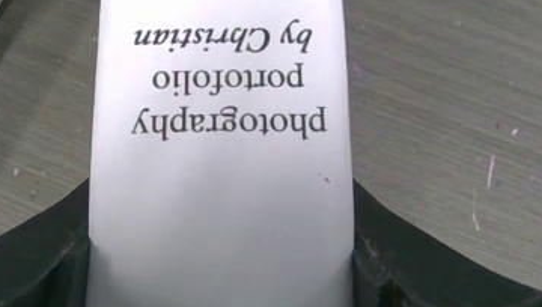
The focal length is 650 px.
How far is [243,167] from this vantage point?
98mm

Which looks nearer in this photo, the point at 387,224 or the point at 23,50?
the point at 387,224

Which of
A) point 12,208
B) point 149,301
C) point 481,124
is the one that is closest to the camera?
point 149,301

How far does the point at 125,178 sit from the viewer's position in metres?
0.097

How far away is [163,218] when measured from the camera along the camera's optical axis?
0.097 meters

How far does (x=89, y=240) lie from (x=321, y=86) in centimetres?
4.2

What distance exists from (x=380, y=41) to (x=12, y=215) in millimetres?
204

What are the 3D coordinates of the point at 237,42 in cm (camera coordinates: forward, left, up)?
(10.0, 0.5, 1.7)

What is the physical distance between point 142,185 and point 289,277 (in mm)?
26

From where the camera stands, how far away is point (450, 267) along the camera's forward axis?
8.7 cm

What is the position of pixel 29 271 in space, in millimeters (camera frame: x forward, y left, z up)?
(81, 30, -15)

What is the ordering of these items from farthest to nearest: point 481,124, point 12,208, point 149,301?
point 481,124 → point 12,208 → point 149,301

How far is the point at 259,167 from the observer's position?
0.322 feet

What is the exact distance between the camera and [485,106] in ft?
1.104

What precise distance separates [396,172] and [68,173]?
0.529ft

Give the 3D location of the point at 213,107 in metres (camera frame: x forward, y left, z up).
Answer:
(0.099, 0.009, 0.007)

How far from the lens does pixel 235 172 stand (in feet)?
0.321

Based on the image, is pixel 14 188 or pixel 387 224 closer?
pixel 387 224

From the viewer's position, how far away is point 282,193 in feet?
0.323

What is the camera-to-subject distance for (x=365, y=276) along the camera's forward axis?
91mm

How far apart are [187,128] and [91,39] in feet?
0.835

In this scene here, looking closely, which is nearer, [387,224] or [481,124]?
[387,224]

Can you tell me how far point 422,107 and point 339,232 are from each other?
247mm
